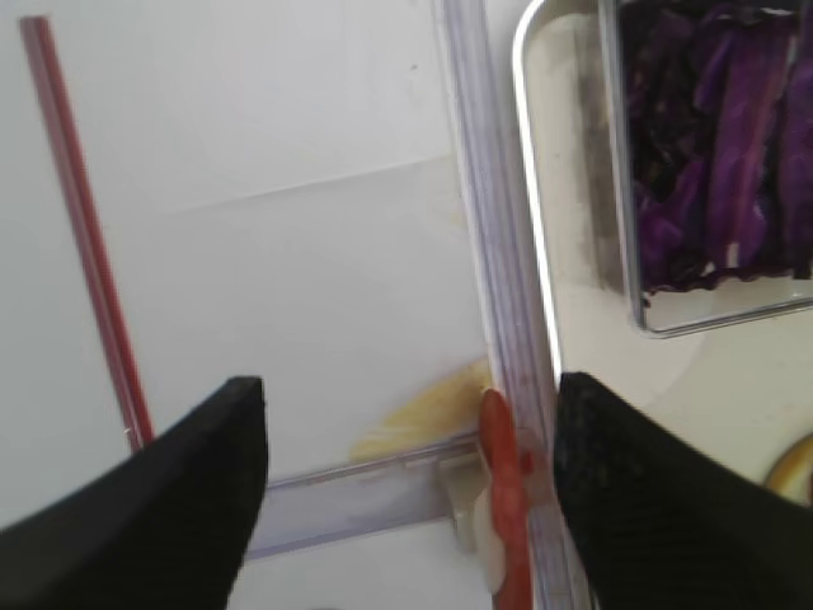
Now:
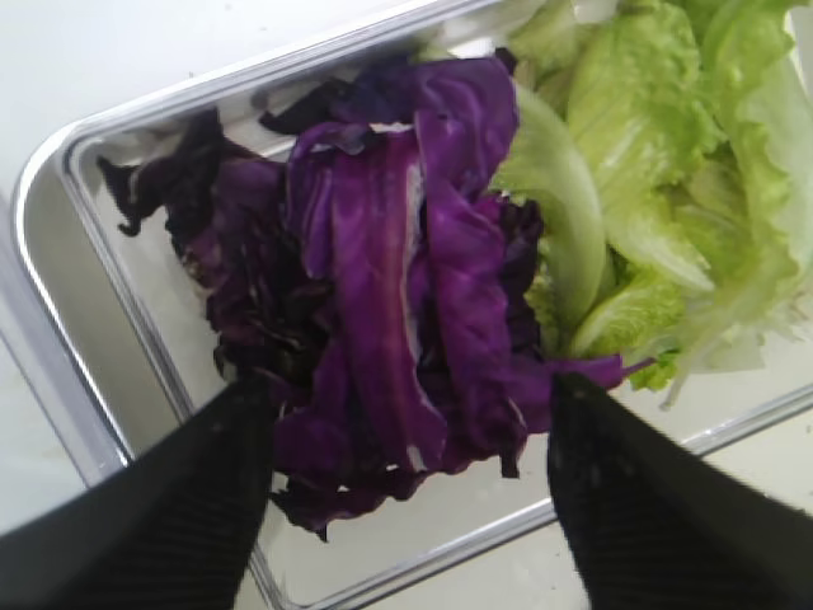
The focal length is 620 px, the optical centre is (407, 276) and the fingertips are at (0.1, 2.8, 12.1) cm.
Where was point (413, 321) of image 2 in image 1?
[764, 147]
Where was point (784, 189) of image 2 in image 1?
out of view
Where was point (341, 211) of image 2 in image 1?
[736, 61]
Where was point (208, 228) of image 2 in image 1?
[634, 58]
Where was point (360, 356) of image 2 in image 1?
[721, 165]
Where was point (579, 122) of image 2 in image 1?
out of view
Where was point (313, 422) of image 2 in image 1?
[659, 220]
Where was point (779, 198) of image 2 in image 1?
out of view
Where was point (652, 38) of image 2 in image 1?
out of view
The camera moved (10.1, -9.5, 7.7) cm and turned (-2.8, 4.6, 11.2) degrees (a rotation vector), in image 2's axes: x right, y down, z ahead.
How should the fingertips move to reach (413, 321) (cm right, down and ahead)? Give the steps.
Match in image 1: (764, 147)
Lens distortion: small
With the camera's turn undone = (764, 147) rotated by (2.8, -4.6, -11.2) degrees = (672, 60)
Shift in y = 60 - 321 = -261 px
Pixels from centre = 60 - 276 = -216 px
Depth = (focal length * move down - pixels from centre * move ahead) / shift = (620 * (-9.5) - (-216) * 7.7) / (-261) = (-5890 - (-1663.2)) / (-261) = -4226.8 / (-261) = 16.2 cm
Right of the camera = (x - centre x) * depth / focal length = (413 - 407) * 16.2 / 620 = 0.2 cm
Down from the camera = (y - centre y) * depth / focal length = (321 - 276) * 16.2 / 620 = 1.2 cm
Offset = (right, down, depth) - fingertips = (0.2, 1.2, 16.2) - (0.1, 2.8, 12.1) = (0.1, -1.6, 4.1) cm
Is that point where the fingertips would close? no
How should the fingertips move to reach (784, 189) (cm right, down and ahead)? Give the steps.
Match in image 1: out of view, so can't triangulate
Estimated depth ~ 15.9 cm
Right of the camera ~ 9.5 cm
Down from the camera ~ -2.2 cm
Offset = (right, down, depth) - fingertips = (9.5, -2.2, 15.9) - (0.1, 2.8, 12.1) = (9.4, -5.0, 3.8) cm
Is that point where the fingertips would close? no
